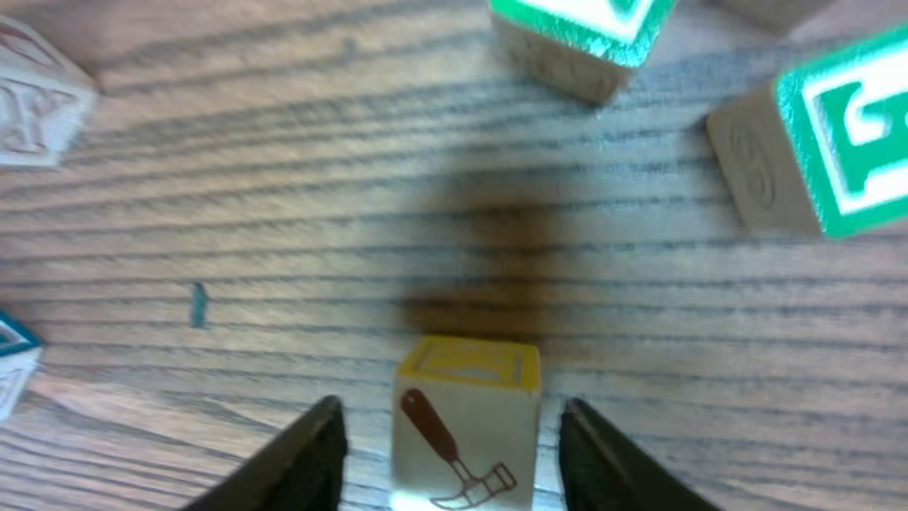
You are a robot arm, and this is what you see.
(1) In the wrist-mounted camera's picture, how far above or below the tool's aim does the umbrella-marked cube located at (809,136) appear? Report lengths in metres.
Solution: 0.06 up
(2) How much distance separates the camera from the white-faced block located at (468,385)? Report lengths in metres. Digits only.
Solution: 0.09
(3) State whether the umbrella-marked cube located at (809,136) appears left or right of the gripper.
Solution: right
